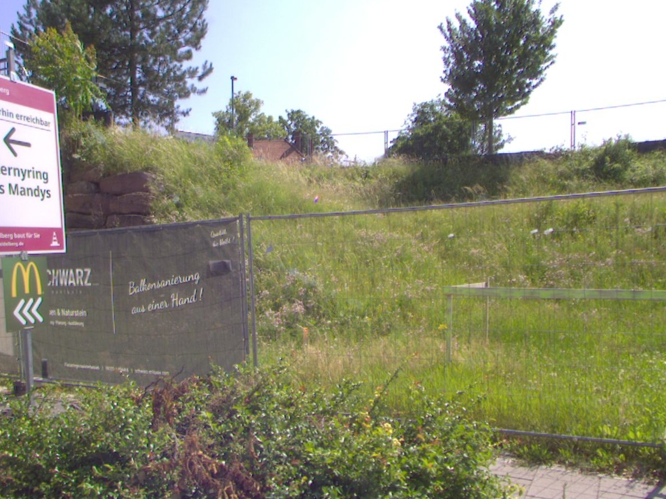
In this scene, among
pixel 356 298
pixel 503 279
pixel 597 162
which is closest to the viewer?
pixel 356 298

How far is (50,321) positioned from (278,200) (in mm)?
10509

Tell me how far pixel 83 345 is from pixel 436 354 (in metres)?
4.14

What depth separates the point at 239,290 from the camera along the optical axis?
5747mm

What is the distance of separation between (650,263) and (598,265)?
144 cm

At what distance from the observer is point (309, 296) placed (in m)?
10.4

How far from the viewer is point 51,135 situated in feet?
14.1

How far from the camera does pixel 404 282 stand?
38.0 feet

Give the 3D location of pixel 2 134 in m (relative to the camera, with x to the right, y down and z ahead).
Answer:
(-2.25, -0.76, 3.83)

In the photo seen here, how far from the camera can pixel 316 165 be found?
24.8 m

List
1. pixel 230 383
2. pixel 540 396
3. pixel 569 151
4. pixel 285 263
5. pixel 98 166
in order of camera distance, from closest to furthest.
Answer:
1. pixel 540 396
2. pixel 230 383
3. pixel 285 263
4. pixel 98 166
5. pixel 569 151

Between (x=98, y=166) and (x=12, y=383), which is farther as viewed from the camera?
(x=98, y=166)

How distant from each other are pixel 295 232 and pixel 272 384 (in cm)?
711

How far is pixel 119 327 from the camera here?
631 cm

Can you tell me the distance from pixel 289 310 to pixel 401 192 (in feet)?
44.1

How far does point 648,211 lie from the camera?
590 inches

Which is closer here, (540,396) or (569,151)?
(540,396)

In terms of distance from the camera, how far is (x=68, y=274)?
6627mm

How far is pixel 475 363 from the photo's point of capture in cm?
651

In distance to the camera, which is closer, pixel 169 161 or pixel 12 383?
pixel 12 383

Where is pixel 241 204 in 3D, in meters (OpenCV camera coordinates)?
(-2.16, -1.01, 13.79)

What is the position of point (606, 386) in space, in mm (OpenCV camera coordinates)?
(2651, 1299, 6058)

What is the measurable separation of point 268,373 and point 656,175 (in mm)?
17833
